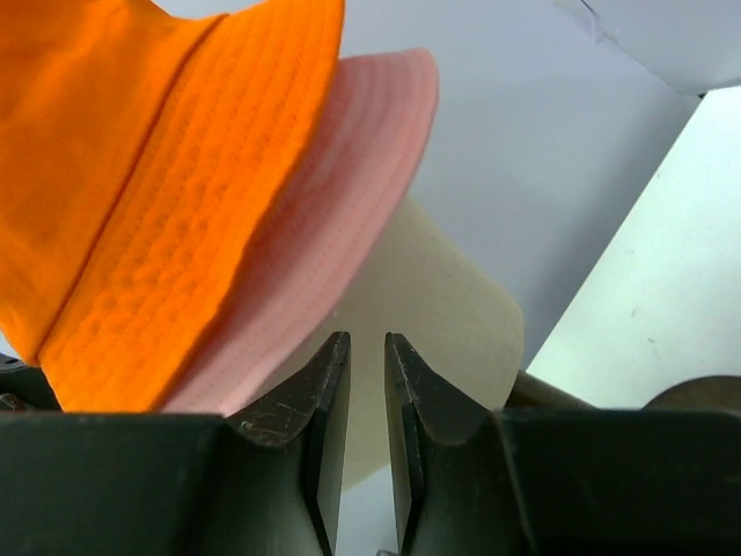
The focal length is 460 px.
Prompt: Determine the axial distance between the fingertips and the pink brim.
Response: About 5.4 centimetres

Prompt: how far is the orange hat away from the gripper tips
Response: About 11.0 centimetres

